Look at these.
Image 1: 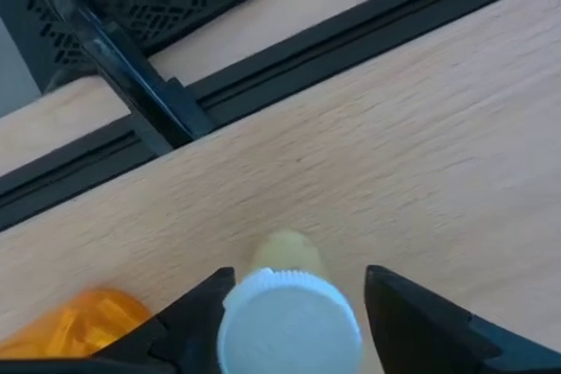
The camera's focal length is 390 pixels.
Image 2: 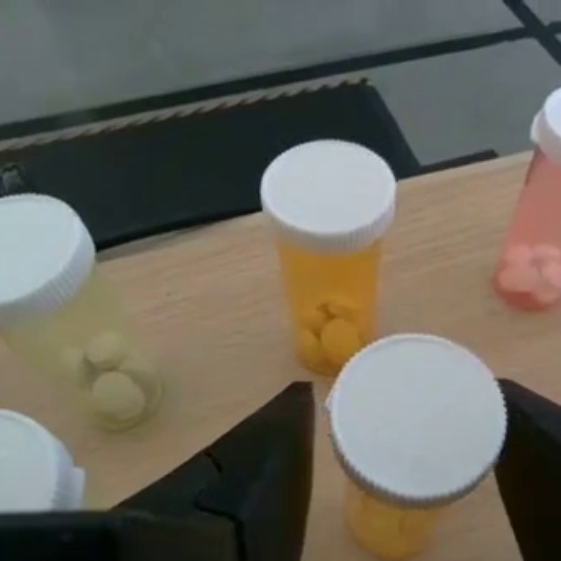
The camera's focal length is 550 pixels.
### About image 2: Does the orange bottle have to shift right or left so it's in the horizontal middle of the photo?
left

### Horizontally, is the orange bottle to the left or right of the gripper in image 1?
left

